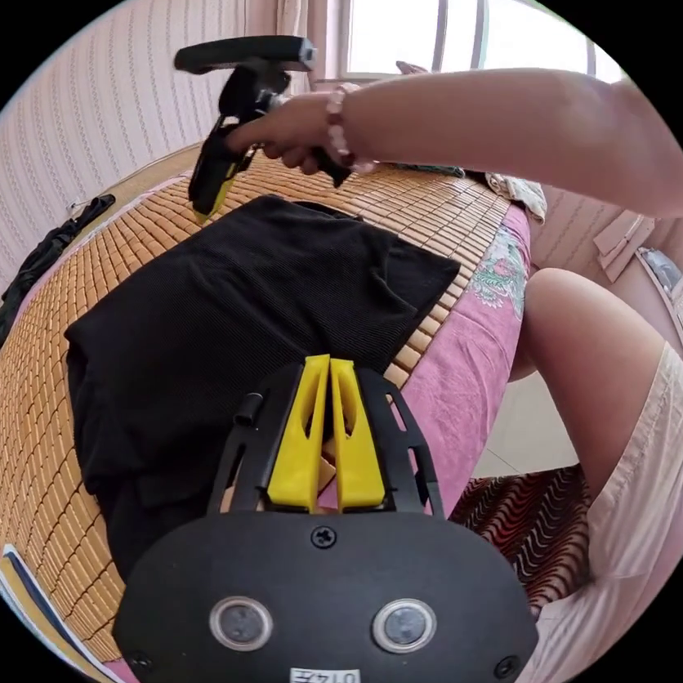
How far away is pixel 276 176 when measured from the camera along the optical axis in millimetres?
476

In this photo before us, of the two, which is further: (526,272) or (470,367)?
(526,272)

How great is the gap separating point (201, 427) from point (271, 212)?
0.290 m

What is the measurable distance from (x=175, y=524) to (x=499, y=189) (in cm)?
97.8

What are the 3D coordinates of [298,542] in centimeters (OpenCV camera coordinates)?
(-1.0, 4.7, 4.1)

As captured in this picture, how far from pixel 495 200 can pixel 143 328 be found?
2.684ft

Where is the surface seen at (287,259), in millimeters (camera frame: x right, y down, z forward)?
(-59, -92, 245)

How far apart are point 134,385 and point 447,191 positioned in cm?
69.1

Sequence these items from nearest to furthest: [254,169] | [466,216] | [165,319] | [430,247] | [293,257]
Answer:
1. [165,319]
2. [293,257]
3. [430,247]
4. [466,216]
5. [254,169]

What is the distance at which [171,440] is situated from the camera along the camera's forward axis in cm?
13.5

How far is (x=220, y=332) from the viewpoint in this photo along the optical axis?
19.7 cm

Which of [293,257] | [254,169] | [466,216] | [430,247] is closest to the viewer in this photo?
[293,257]

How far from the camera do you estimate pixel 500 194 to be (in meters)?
0.539

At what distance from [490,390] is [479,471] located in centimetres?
63.4

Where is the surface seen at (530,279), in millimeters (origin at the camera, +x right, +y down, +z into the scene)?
(354, -121, 340)

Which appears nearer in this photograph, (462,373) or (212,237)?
(462,373)

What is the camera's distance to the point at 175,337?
0.187 meters

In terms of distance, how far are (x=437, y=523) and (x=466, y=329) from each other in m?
0.229

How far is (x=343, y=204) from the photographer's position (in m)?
0.374

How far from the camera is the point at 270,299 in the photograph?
0.216 metres

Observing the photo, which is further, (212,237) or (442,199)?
(442,199)

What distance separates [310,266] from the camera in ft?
0.784

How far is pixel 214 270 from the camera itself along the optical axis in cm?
23.2
